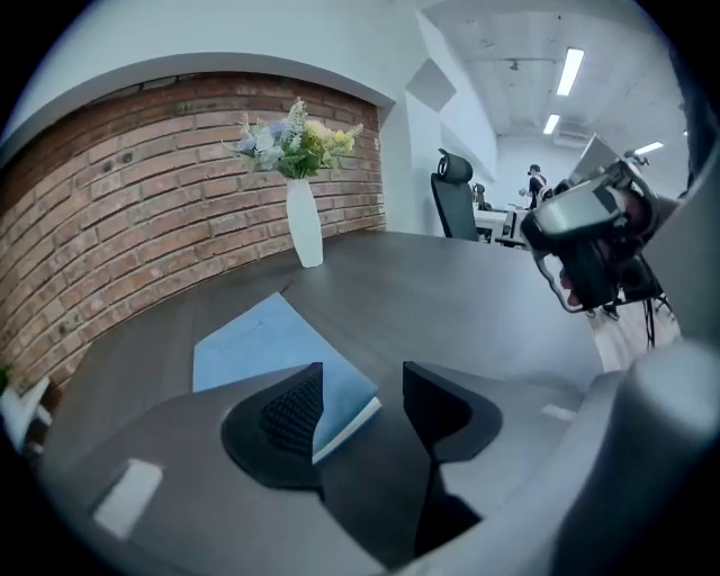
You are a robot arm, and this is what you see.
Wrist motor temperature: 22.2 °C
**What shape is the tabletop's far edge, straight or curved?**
Curved

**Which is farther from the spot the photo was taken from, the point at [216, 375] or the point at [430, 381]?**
point at [216, 375]

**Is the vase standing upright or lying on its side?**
Standing upright

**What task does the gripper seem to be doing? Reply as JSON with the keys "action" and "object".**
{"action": "reaching to grasp", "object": "blue book"}

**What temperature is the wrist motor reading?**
The wrist motor is reading 22.2 °C.

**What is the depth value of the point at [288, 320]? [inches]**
7.6

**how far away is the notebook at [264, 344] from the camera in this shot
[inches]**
6.4

